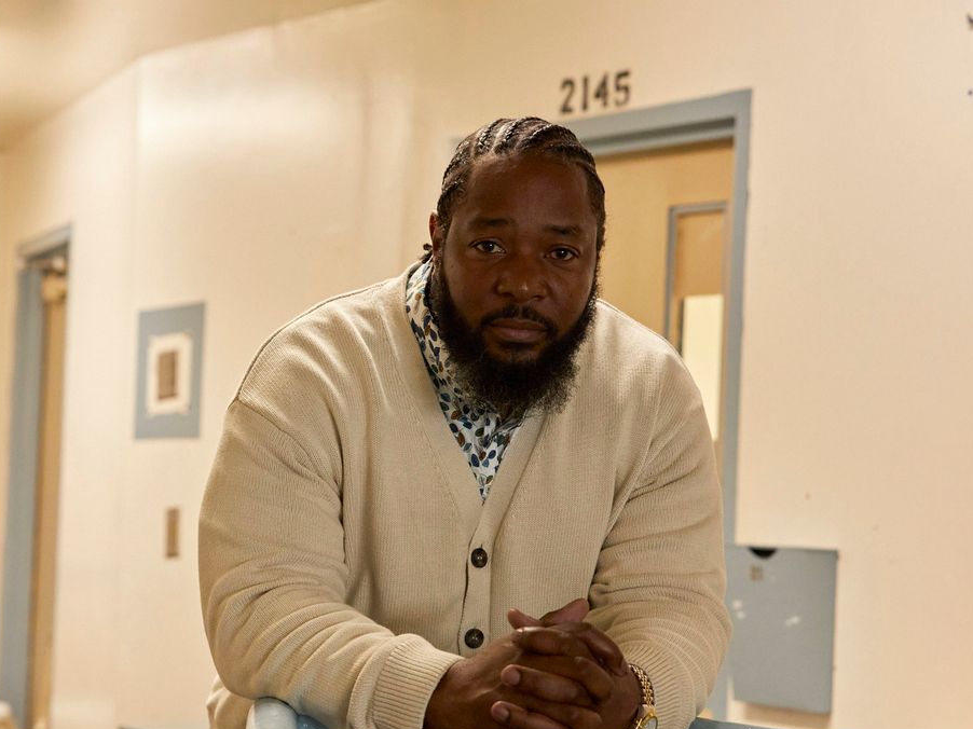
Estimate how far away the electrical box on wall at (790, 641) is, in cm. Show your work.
Edges: (783, 547), (778, 710)
Real span ~ 29.6 cm
Apparent span = sqrt((783 - 778)**2 + (710 - 547)**2) = 163 px
Focal length ~ 1510 px
Depth = focal length * real span / apparent span = 1510 * 29.6 / 163 = 274.2 cm
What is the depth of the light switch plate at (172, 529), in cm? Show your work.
Edges: (172, 506), (171, 559)
Real span ~ 15.1 cm
Apparent span = sqrt((172 - 171)**2 + (559 - 506)**2) = 53 px
Depth = focal length * real span / apparent span = 1510 * 15.1 / 53 = 430.2 cm
